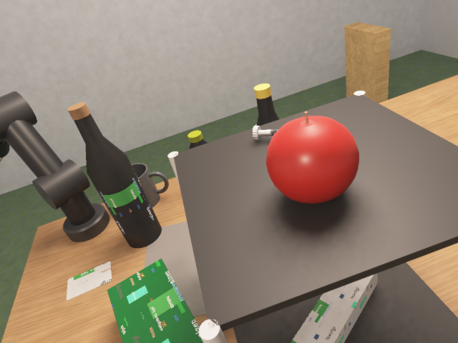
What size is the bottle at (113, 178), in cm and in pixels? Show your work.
Physical span ≈ 30.4 cm
Endpoints: (76, 103), (147, 245)
Span in pixels = √((147 - 76)² + (245 - 103)²) = 159 px
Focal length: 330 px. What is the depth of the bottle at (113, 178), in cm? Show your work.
Depth = focal length × physical span / span in pixels = 330 × 30.4 / 159 = 63.1 cm
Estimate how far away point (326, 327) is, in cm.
40.9
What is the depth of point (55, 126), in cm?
277.6
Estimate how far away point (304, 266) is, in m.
0.253
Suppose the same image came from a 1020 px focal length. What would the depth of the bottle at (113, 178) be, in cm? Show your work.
Depth = focal length × physical span / span in pixels = 1020 × 30.4 / 159 = 195.0 cm
